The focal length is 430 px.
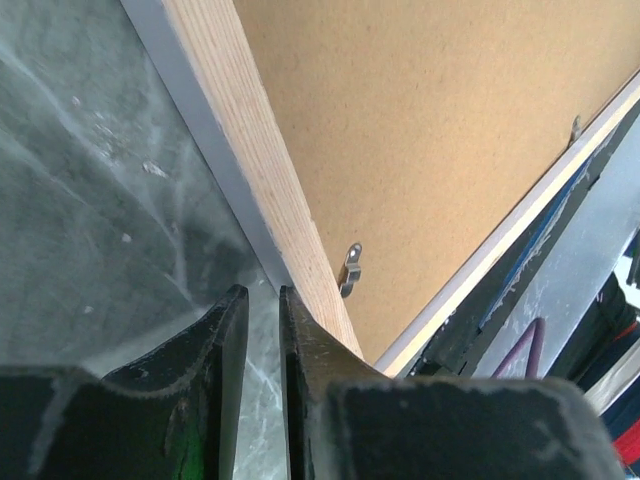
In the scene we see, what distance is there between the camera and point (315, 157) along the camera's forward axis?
0.15 meters

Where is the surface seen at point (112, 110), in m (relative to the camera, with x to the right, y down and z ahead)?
(-0.049, -0.031, 0.098)

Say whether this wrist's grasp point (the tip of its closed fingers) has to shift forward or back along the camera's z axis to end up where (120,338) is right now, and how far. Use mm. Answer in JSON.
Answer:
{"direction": "back", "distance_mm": 22}

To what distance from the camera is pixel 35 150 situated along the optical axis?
0.295 ft

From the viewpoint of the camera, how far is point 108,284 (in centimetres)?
11.6

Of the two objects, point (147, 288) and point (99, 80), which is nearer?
point (99, 80)

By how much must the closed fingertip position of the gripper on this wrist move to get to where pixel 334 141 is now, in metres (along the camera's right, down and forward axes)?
(0.025, -0.052, 0.002)

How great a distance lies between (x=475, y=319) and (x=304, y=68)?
275 millimetres

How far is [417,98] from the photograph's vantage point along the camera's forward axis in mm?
173

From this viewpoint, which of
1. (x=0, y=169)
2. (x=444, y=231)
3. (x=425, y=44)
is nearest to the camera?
(x=0, y=169)

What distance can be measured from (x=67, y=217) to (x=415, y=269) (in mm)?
175

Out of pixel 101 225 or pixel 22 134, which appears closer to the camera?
pixel 22 134

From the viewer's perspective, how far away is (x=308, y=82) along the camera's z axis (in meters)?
0.13

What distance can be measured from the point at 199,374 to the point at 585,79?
1.002ft

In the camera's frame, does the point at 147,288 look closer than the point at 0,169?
No

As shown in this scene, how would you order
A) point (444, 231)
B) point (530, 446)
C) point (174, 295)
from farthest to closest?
point (444, 231)
point (174, 295)
point (530, 446)

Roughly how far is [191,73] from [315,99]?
48mm

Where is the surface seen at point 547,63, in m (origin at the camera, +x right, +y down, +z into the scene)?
(0.118, -0.092, 0.237)

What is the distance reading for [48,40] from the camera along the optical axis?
84 millimetres

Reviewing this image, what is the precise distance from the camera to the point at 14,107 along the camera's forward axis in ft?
0.28

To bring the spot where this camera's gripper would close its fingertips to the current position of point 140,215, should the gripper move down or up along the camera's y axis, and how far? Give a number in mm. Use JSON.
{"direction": "up", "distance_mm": 25}

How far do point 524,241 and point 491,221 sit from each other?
8.9cm

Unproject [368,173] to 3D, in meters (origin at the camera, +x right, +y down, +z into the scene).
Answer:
(0.018, -0.026, 0.171)

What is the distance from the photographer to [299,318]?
0.11 meters

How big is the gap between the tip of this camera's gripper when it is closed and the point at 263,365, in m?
0.05

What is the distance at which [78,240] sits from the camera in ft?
0.34

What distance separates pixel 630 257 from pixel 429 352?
0.85m
